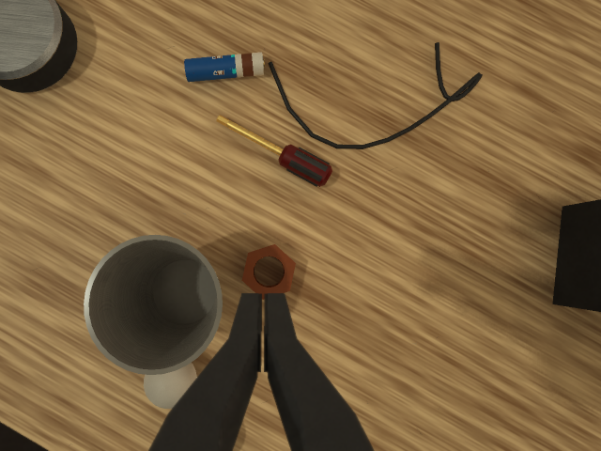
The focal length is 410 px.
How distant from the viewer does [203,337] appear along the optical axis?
25.7cm

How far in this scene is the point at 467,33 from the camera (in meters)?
0.373

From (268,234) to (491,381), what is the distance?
21.9 cm

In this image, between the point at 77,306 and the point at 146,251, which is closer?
the point at 146,251

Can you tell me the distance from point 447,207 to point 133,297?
263 millimetres

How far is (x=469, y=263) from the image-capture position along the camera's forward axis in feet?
1.168

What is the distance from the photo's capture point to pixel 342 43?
0.363 metres

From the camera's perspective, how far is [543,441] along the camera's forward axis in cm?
34.9

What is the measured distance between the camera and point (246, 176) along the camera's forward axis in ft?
1.138

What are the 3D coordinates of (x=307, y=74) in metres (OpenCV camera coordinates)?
(0.005, -0.131, 0.358)

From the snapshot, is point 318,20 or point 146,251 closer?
point 146,251

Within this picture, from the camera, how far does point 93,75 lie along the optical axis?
343mm

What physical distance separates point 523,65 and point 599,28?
7.7cm

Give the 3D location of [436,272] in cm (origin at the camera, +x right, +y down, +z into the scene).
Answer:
(11.2, 3.9, 35.3)

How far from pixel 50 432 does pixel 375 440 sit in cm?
26.2

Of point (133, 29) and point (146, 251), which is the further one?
point (133, 29)

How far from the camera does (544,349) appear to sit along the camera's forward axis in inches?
13.98

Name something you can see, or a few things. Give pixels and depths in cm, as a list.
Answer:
- battery (224,67): 33.5 cm
- screwdriver (289,156): 33.1 cm
- nut (282,257): 32.3 cm
- cup (153,304): 32.4 cm
- can (17,41): 30.6 cm
- ball (169,386): 29.0 cm
